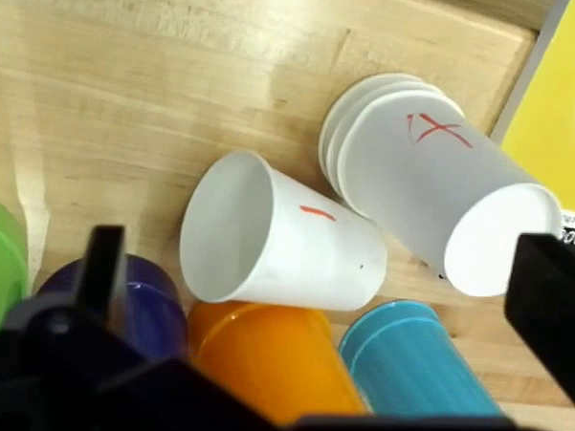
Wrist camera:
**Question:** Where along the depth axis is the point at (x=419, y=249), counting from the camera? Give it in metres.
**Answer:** 0.335

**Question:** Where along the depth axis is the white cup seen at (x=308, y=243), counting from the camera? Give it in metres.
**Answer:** 0.352

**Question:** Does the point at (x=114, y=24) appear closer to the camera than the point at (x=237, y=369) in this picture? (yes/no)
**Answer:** yes

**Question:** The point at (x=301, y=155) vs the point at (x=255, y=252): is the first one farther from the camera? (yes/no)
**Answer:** yes

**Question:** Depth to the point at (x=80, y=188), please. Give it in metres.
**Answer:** 0.357

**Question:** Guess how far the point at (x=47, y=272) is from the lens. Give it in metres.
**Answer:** 0.378

